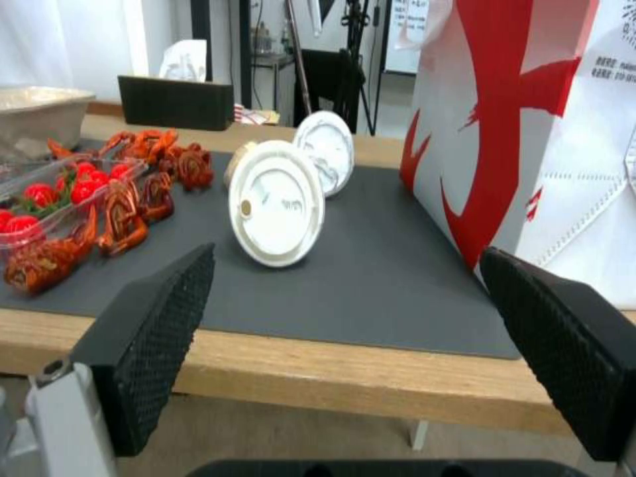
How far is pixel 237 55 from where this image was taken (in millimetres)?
1359

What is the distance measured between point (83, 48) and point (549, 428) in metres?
0.993

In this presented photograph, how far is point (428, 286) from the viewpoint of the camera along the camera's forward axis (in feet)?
0.982

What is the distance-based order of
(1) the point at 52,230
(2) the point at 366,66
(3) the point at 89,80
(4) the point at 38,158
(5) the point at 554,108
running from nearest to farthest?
(5) the point at 554,108 → (1) the point at 52,230 → (4) the point at 38,158 → (3) the point at 89,80 → (2) the point at 366,66

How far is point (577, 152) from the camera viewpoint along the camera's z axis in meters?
0.232

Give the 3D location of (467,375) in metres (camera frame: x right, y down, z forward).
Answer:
(0.102, 0.071, 0.220)

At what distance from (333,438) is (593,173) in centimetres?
98.3

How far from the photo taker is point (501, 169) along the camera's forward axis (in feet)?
0.882

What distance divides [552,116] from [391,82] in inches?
98.45

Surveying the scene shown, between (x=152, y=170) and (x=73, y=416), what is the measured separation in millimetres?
473

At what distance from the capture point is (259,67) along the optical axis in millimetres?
1750

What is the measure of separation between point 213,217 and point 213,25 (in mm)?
769

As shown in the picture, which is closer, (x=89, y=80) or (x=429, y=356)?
(x=429, y=356)

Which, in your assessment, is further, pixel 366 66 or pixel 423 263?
pixel 366 66

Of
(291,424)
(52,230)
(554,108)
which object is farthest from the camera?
(291,424)

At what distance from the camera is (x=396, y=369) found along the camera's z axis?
0.723 ft

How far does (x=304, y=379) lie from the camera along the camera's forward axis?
21.0 centimetres

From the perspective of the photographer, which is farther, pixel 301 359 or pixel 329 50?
pixel 329 50

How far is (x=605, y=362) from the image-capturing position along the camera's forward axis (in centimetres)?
7.0

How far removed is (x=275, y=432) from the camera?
3.438ft

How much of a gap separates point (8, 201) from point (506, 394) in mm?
475

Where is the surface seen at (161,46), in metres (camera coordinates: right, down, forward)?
(-0.415, -0.378, 0.835)

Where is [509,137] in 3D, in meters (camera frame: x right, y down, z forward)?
(0.154, -0.061, 0.260)
